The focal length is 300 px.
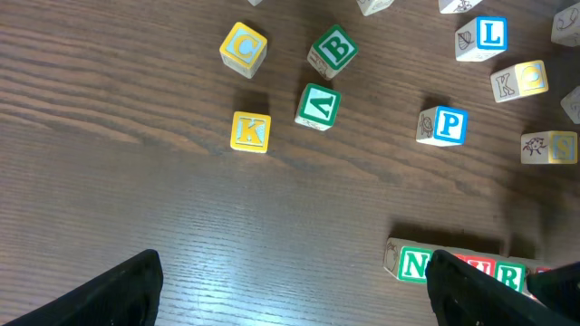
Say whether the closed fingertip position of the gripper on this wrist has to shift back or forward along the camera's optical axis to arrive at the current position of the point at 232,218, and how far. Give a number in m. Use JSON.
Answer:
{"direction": "forward", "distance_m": 0.171}

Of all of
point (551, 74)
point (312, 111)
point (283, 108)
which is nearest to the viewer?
point (312, 111)

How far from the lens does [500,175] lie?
11.66 inches

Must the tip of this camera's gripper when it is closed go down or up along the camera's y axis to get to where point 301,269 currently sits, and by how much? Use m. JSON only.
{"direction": "down", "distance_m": 0.065}

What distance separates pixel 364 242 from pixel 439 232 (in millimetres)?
76

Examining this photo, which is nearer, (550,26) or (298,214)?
(298,214)

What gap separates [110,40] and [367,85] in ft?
0.78

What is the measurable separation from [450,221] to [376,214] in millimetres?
77

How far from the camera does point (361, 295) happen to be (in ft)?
0.92

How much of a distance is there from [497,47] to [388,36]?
0.317 ft

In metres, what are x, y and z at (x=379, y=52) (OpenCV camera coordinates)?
(0.084, -0.108, 0.283)

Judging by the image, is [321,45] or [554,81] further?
[554,81]

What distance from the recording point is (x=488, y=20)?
0.26m

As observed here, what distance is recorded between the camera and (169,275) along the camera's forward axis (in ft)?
0.85

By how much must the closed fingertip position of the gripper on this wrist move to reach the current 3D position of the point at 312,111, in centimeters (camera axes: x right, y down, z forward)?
(1.8, -7.7, 15.0)

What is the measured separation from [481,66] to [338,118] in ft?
0.52

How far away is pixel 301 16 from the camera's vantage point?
275mm

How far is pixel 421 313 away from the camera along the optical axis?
0.937 feet

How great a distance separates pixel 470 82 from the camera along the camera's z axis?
0.29 metres

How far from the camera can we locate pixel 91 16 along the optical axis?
255mm

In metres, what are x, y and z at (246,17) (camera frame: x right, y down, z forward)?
(-0.042, -0.134, 0.269)

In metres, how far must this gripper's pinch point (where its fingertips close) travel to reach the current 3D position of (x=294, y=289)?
0.20

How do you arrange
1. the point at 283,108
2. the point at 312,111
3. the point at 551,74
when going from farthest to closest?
1. the point at 551,74
2. the point at 283,108
3. the point at 312,111

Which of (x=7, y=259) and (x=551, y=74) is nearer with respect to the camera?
(x=7, y=259)

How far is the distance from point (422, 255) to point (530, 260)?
13.0cm

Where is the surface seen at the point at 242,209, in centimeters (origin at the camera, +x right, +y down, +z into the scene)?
(-4.5, 4.2, 26.8)

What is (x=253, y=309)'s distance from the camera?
0.27 meters
